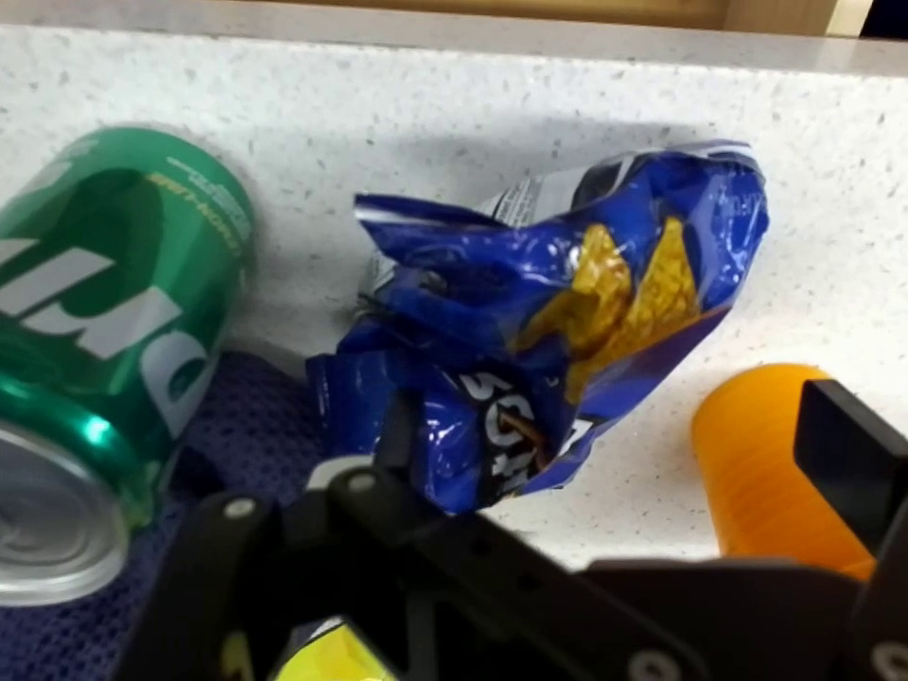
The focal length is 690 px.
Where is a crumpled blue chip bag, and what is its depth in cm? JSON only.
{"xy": [533, 302], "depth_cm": 16.1}
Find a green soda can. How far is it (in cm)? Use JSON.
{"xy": [78, 285], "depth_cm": 13.2}
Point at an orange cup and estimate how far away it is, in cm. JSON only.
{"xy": [751, 434], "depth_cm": 23.6}
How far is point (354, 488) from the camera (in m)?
0.114
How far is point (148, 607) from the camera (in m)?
0.089
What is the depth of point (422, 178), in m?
0.199
